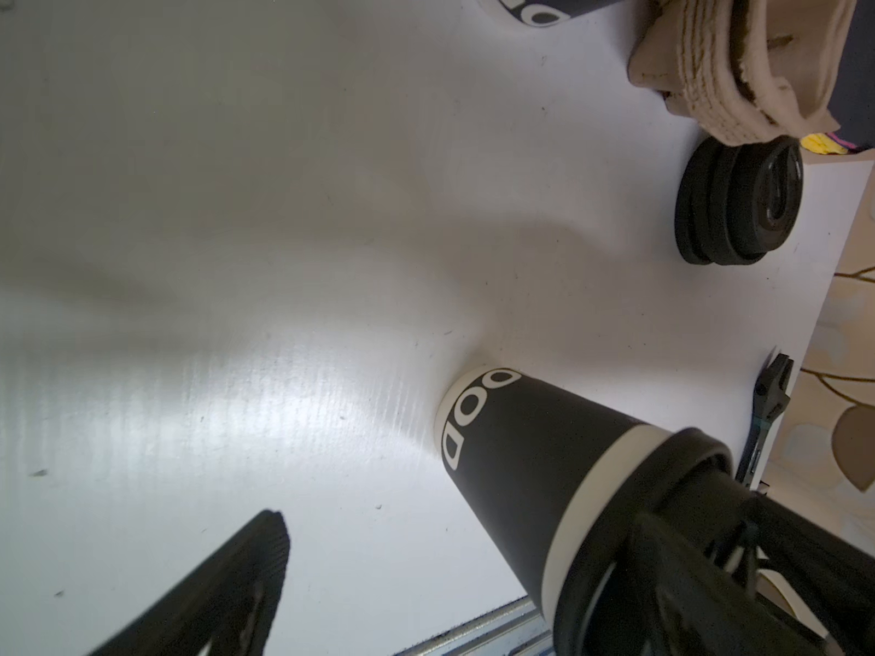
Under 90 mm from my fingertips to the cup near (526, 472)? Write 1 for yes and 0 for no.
1
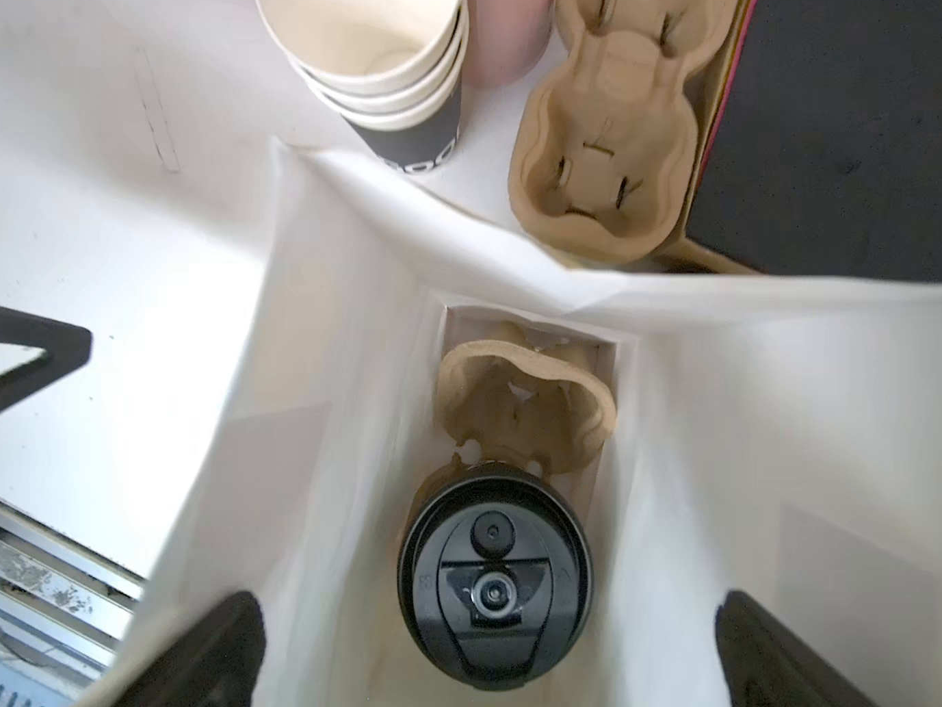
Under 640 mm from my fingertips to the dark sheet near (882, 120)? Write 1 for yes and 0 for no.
1
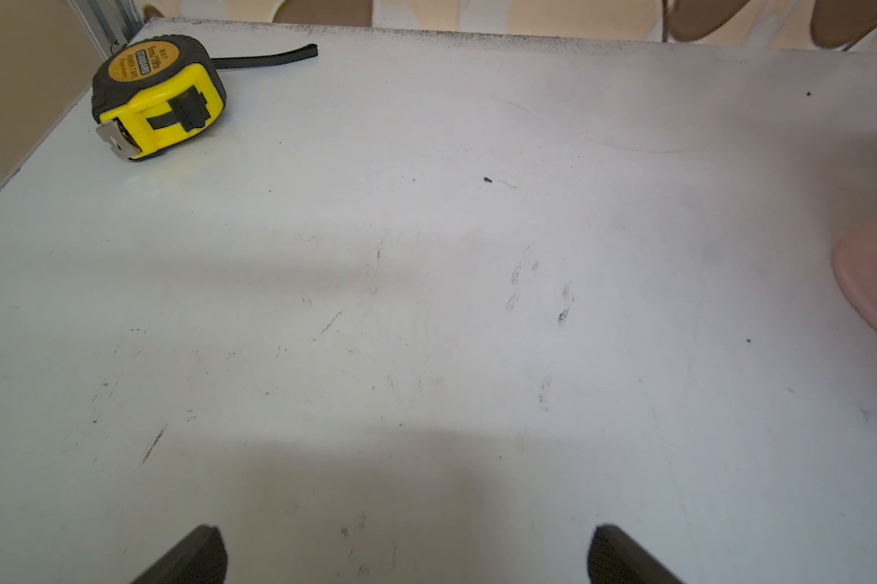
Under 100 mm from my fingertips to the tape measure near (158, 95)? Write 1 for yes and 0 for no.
0
